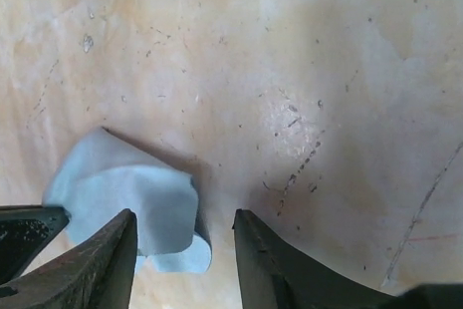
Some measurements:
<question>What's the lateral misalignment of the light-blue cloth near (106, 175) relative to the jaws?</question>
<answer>left: 4.2 centimetres</answer>
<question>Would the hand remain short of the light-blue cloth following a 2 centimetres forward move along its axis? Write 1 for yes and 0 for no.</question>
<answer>1</answer>
